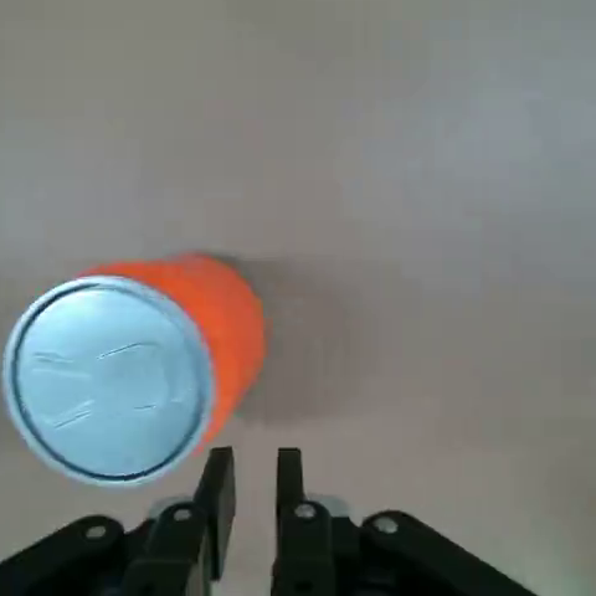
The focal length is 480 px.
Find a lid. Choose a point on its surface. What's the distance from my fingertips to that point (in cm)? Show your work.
Where the fingertips would meet: pixel (258, 468), depth ≈ 15.6 cm
Lid: pixel (107, 371), depth ≈ 35.5 cm
Forward = object depth - fingertip depth = 35.5 - 15.6 = 19.9 cm
Right of the fingertips ≈ -12.3 cm
Down from the fingertips ≈ -0.1 cm
Total distance = √(forward² + right² + down²) = √(19.9² + (-12.3)² + (-0.1)²) = 23.4 cm
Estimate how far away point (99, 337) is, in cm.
35.3
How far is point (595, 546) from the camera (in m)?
0.536
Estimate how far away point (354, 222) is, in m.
0.523
